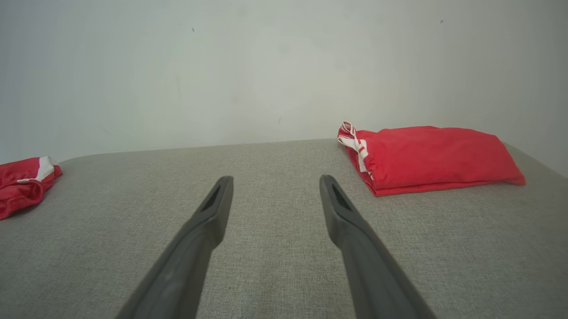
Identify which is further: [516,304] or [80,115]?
[80,115]

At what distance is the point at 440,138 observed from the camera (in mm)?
308

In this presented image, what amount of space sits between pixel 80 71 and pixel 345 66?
71.7cm

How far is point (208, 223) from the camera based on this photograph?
0.080 meters

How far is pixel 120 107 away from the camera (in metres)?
0.618

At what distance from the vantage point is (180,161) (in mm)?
396

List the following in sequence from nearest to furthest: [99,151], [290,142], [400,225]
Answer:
[400,225] → [290,142] → [99,151]

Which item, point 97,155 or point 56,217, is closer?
point 56,217

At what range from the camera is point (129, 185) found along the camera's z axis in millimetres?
332

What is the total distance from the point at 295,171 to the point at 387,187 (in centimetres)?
12.4

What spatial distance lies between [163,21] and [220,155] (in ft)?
1.229

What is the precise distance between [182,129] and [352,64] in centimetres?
48.6

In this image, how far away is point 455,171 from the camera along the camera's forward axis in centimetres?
25.4

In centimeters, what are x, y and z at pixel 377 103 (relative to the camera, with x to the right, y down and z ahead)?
(23.2, -13.3, 53.4)

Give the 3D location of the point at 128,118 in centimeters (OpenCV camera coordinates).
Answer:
(-45.4, -11.4, 63.0)

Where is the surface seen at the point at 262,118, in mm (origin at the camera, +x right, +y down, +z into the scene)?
(-57, -103, 586)

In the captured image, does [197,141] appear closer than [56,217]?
No

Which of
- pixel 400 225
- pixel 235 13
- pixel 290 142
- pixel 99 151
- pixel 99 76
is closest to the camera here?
pixel 400 225

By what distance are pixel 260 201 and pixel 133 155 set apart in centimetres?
36.6

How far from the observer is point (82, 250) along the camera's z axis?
0.756 feet

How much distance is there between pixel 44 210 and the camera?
307 mm

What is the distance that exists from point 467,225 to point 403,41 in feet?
1.385

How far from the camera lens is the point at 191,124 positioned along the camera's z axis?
61.6cm
